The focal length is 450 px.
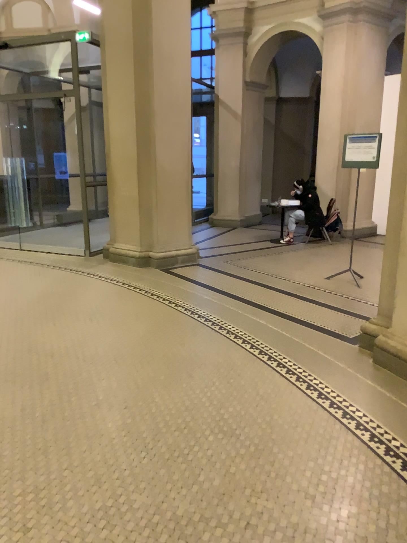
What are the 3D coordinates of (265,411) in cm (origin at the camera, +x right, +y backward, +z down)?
(38, -277, 90)

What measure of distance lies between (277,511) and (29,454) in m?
1.29

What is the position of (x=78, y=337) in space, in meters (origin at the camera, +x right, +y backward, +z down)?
(-1.07, -3.88, 0.62)

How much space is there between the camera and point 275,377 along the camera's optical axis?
10.5ft

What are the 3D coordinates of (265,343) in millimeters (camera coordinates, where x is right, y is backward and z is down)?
(526, -3793, 659)

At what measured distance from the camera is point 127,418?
2.68 m

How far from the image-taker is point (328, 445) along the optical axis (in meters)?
2.43

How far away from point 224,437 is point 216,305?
90.5 inches

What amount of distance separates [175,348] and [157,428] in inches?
45.5

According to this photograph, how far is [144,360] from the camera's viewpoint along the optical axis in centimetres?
346

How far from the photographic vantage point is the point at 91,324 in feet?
13.7

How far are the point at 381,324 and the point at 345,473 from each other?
5.19 ft

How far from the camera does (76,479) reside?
7.08ft

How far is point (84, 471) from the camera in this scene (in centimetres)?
222

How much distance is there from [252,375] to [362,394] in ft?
2.46

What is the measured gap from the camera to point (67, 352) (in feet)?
11.8

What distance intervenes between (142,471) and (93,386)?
3.12 ft

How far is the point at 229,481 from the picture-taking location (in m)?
2.16
